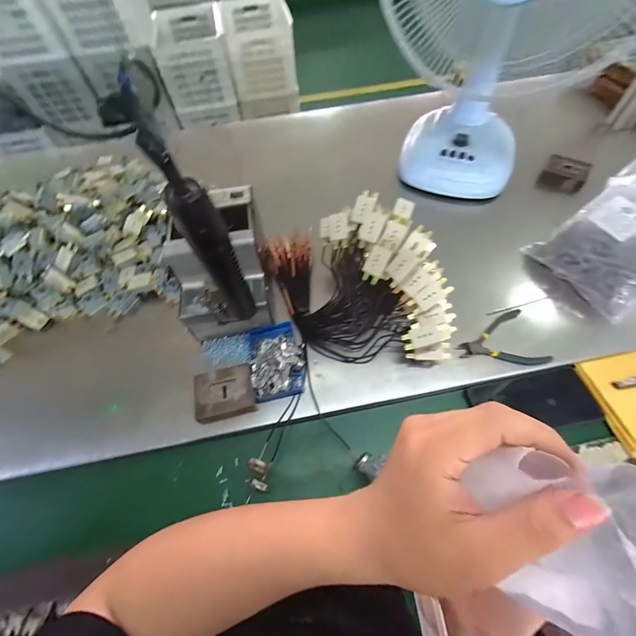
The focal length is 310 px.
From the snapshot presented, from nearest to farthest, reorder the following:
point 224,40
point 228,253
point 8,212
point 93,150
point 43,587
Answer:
1. point 228,253
2. point 43,587
3. point 8,212
4. point 93,150
5. point 224,40

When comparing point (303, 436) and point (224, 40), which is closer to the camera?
point (303, 436)

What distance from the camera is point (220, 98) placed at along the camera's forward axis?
6.223 ft

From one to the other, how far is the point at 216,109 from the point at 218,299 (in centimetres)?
203.9

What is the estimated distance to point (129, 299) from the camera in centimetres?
53.8

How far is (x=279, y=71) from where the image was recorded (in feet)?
6.020

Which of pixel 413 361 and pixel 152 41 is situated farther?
pixel 152 41

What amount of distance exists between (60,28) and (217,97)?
94.4 centimetres

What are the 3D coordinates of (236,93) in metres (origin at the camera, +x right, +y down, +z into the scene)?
(-0.507, -1.399, 1.911)

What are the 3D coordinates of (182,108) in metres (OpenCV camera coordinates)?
(-0.843, -1.305, 1.907)

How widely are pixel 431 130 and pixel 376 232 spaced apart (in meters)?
0.439

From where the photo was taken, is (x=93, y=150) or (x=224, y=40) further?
(x=224, y=40)

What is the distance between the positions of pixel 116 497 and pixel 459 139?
34.75 inches

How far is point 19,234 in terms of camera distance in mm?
535

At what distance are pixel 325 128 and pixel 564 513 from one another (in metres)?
0.936

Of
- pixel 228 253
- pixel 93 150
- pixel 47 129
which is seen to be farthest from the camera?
pixel 47 129

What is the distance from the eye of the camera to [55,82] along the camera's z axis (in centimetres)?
185.3

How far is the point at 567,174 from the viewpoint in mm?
633

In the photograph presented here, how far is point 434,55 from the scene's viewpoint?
543 millimetres

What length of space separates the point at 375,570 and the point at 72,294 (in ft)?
2.056

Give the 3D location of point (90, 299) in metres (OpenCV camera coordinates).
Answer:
(-0.398, -0.032, 0.535)

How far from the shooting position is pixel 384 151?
0.861 meters

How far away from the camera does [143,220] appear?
0.611m
